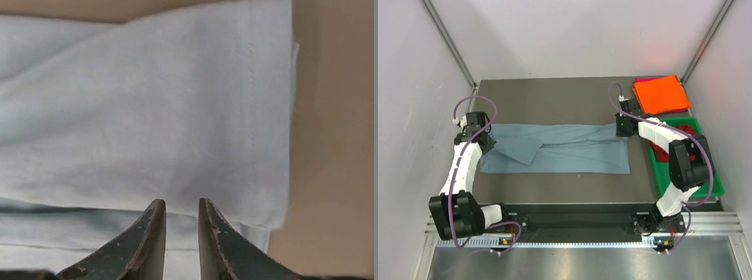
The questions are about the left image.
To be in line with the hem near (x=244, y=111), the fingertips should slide 1.2 inches to the right.
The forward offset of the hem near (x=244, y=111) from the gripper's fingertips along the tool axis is 1.9 inches.
